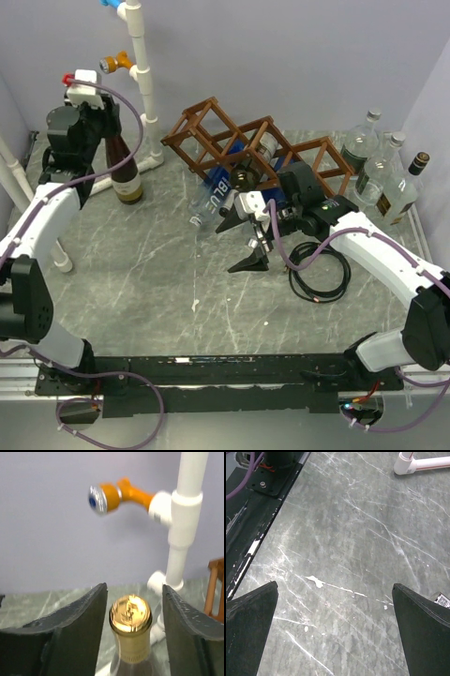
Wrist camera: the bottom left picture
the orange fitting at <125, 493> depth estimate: 27.3 cm
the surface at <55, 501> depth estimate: 37.4 cm
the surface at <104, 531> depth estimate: 42.1 cm
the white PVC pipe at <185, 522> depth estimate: 21.8 cm
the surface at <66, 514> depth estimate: 39.3 cm
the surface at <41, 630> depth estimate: 6.8 cm
